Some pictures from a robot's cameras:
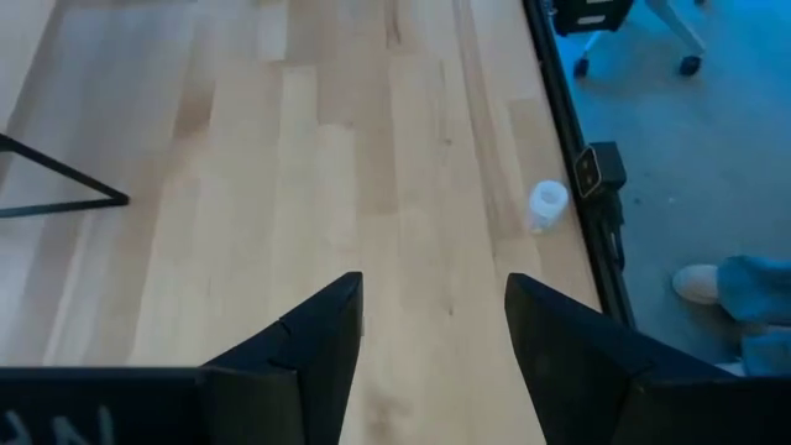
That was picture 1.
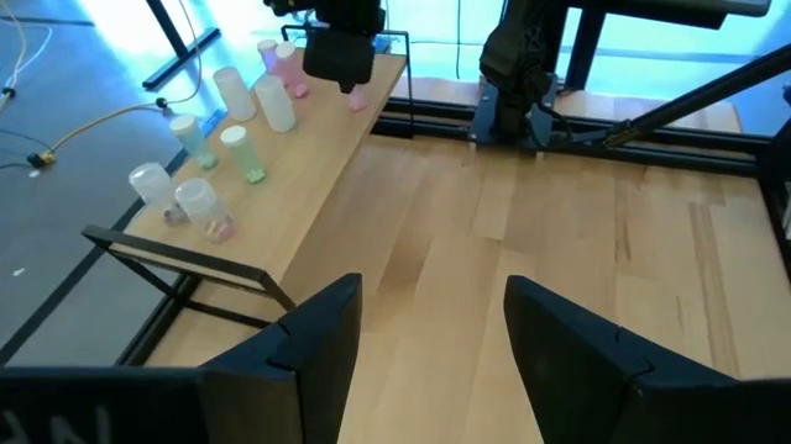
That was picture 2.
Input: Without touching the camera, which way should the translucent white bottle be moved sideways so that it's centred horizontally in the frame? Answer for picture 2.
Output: right
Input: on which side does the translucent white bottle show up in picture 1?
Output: right
